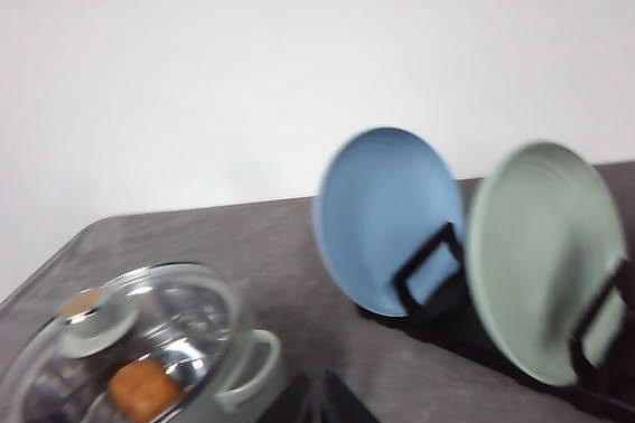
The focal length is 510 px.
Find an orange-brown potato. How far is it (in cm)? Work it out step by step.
Pixel: (141, 388)
Edges: (121, 408), (163, 370)
Size in pixels = √((163 − 121)² + (408 − 370)²) = 57 px
Physical size ≈ 5.0 cm
Distance from the camera = focal length × physical size ÷ size in pixels = 510 × 5.0 ÷ 57 = 44.7 cm
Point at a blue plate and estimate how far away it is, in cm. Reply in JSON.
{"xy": [390, 190], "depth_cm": 55.5}
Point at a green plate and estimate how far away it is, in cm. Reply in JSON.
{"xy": [544, 241], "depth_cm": 45.0}
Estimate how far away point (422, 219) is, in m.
0.573
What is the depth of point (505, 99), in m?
0.671
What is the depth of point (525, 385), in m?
0.452
